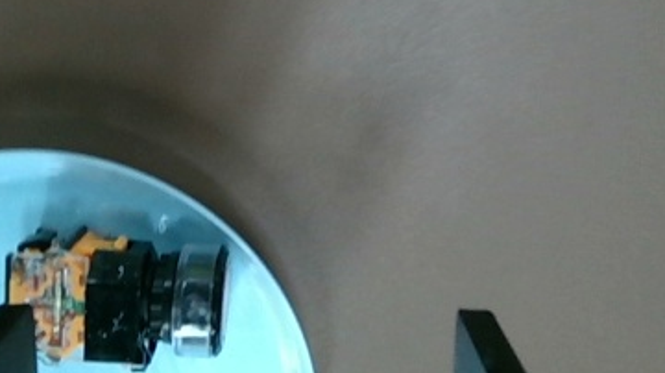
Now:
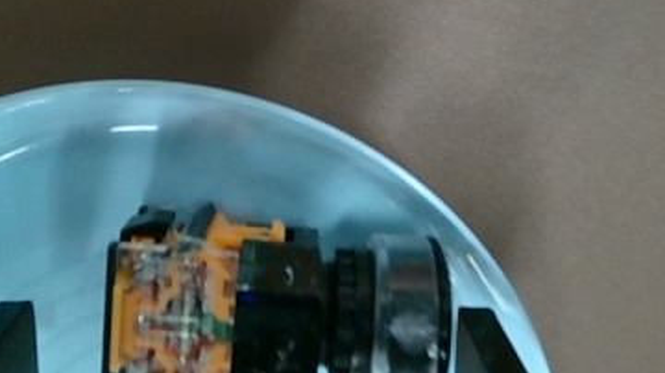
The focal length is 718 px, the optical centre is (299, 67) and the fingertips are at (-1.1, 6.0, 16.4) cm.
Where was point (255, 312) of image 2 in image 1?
[98, 295]
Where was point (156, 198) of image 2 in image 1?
[48, 222]
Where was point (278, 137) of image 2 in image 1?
[131, 182]
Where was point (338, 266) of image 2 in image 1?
[157, 265]
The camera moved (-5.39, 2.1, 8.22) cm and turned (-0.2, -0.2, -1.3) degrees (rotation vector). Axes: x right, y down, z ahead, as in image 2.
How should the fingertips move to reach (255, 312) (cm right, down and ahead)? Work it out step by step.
In image 1: (98, 295)
Lens distortion: small
Corrected for the turn = (98, 295) rotated by (0.2, 0.2, 1.3) degrees = (96, 287)
Parallax in x = 96 - 255 = -159 px
Pixels from centre = 96 - 299 = -203 px
Depth = (focal length · move right - pixels from centre · move ahead) / parallax = (718 · (-5.39) - (-203) · 8.22) / (-159) = (-3870.02 - (-1668.66)) / (-159) = -2201.36 / (-159) = 13.8 cm
Right of the camera = (x - centre x) · depth / focal length = (255 - 299) · 13.8 / 718 = -0.8 cm
Down from the camera = (y - centre y) · depth / focal length = (312 - 67) · 13.8 / 718 = 4.7 cm
From the fingertips = (right, down, depth) - fingertips = (-0.8, 4.7, 13.8) - (-1.1, 6.0, 16.4) = (0.3, -1.3, -2.6) cm
Between the fingers? maybe
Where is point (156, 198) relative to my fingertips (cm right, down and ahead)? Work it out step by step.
In image 1: (48, 222)
Lens distortion: small
Corrected for the turn = (48, 222) rotated by (0.2, 0.2, 1.3) degrees = (48, 213)
Parallax in x = 48 - 156 = -108 px
Pixels from centre = 48 - 299 = -251 px
Depth = (focal length · move right - pixels from centre · move ahead) / parallax = (718 · (-5.39) - (-251) · 8.22) / (-108) = (-3870.02 - (-2063.22)) / (-108) = -1806.8 / (-108) = 16.7 cm
Right of the camera = (x - centre x) · depth / focal length = (156 - 299) · 16.7 / 718 = -3.3 cm
Down from the camera = (y - centre y) · depth / focal length = (198 - 67) · 16.7 / 718 = 3.0 cm
From the fingertips = (right, down, depth) - fingertips = (-3.3, 3.0, 16.7) - (-1.1, 6.0, 16.4) = (-2.2, -3.0, 0.3) cm
Between the fingers? no
